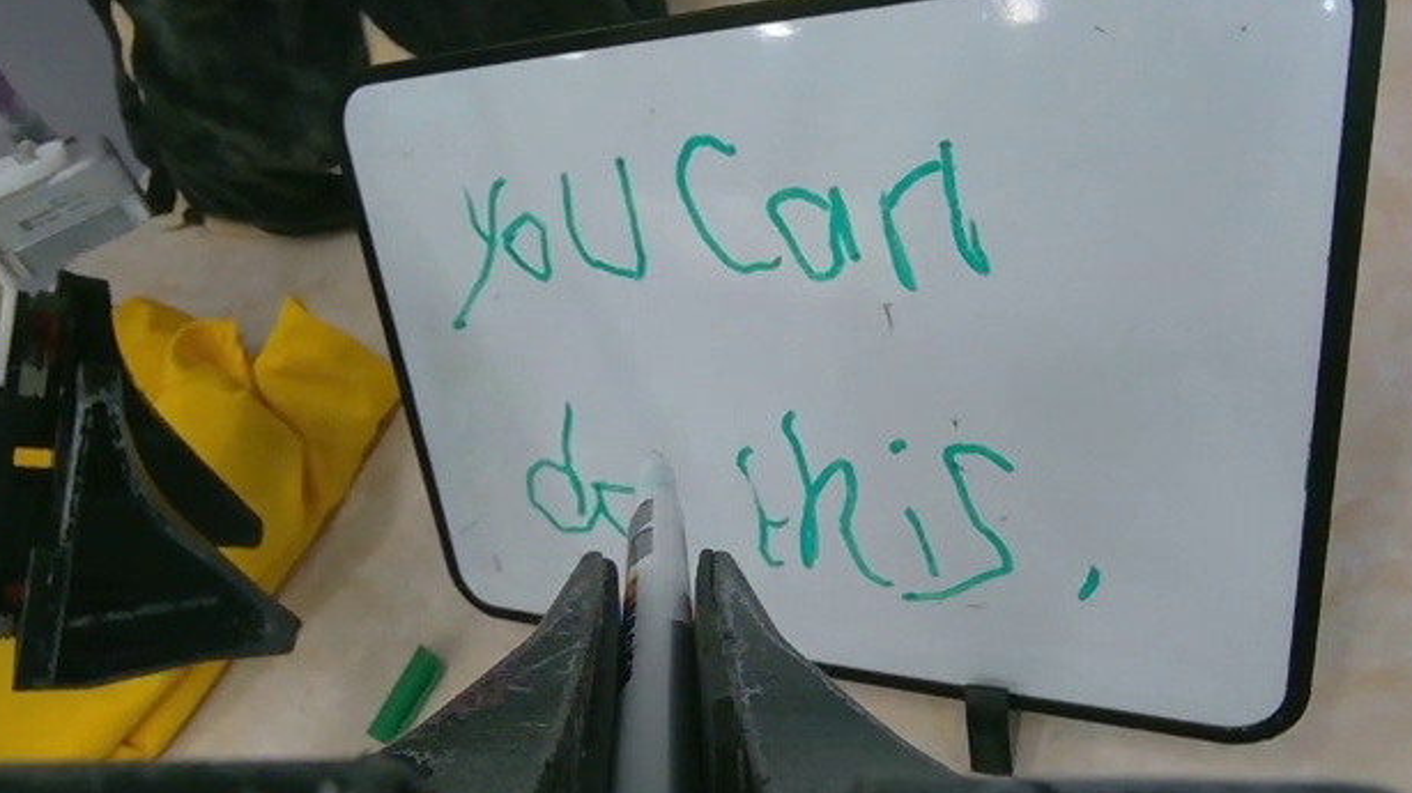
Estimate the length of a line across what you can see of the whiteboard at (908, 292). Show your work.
True span: about 29.8 cm
Edge pixels: (363, 234), (1346, 340)
Span in the image = sqrt((1346 - 363)^2 + (340 - 234)^2) = 989 px
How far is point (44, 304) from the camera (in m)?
0.285
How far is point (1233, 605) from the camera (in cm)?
27.0
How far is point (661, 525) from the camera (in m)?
0.171
